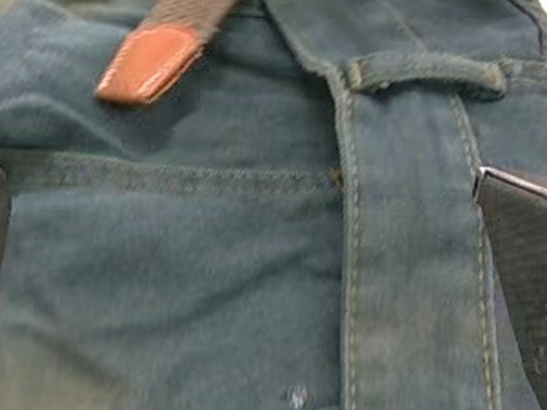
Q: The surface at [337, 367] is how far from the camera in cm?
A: 22.5
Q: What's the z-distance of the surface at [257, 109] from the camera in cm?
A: 26.3
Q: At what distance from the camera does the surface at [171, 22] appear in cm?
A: 24.6
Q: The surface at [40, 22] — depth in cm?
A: 26.0
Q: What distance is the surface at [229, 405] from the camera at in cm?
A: 21.6
